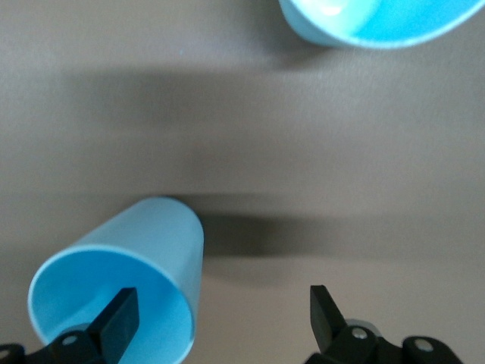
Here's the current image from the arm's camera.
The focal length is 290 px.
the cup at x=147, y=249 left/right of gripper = left
